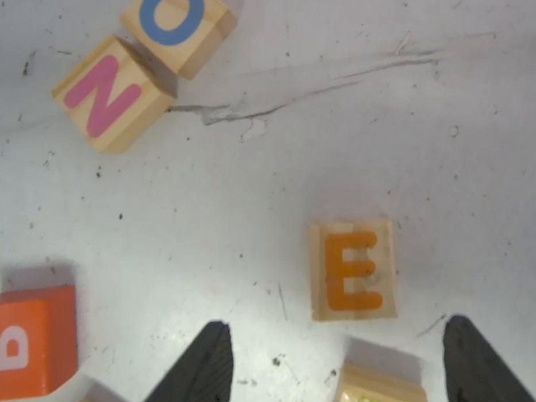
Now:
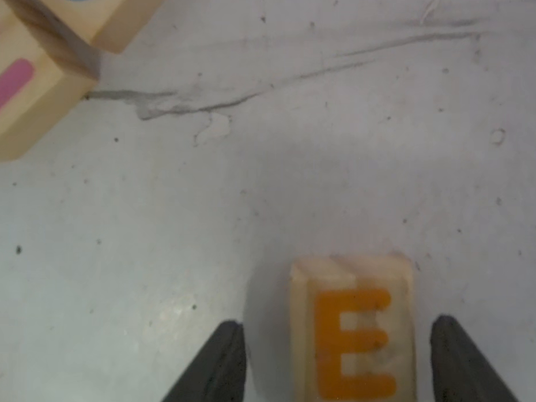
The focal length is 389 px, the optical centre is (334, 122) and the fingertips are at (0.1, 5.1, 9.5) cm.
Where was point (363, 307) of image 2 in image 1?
[358, 245]
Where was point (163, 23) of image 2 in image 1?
[220, 59]
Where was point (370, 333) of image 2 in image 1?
[363, 263]
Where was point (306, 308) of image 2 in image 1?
[319, 246]
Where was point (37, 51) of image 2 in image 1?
[143, 79]
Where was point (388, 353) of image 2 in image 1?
[376, 278]
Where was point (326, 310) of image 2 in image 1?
[333, 247]
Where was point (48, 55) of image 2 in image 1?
[150, 81]
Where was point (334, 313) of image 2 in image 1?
[338, 250]
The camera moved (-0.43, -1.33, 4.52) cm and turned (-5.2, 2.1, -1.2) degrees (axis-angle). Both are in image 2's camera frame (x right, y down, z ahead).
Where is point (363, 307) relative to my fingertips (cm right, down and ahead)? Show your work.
In image 1: (358, 245)
Lens distortion: small
With the camera's turn undone = (358, 245) rotated by (5.2, -2.1, 1.2) degrees = (341, 207)
Disparity in y = 207 - 307 = -100 px
Pixels from centre = 207 - 122 = 85 px
Depth = (focal length * move down - pixels from centre * move ahead) / disparity = (389 * (-1.33) - 85 * 4.52) / (-100) = (-517.37 - 384.2) / (-100) = -901.57 / (-100) = 9.0 cm
Right of the camera: about 0.7 cm
Down from the camera: about 4.0 cm
Offset = (right, down, depth) - fingertips = (0.7, 4.0, 9.0) - (0.1, 5.1, 9.5) = (0.6, -1.1, -0.5) cm
Would the fingertips close on that exact spot? maybe
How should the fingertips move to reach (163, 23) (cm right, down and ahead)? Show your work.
In image 1: (220, 59)
Lens distortion: small
With the camera's turn undone = (220, 59) rotated by (5.2, -2.1, 1.2) degrees = (204, 19)
Disparity in x = 204 - 163 = 41 px
Pixels from centre = 204 - 334 = -130 px
Depth = (focal length * move right - pixels from centre * move ahead) / disparity = (389 * (-0.43) - (-130) * 4.52) / 41 = (-167.27 - (-587.6)) / 41 = 420.33 / 41 = 10.3 cm
Right of the camera: about -4.5 cm
Down from the camera: about -2.4 cm
Offset = (right, down, depth) - fingertips = (-4.5, -2.4, 10.3) - (0.1, 5.1, 9.5) = (-4.6, -7.5, 0.8) cm
Would the fingertips close on that exact spot? no
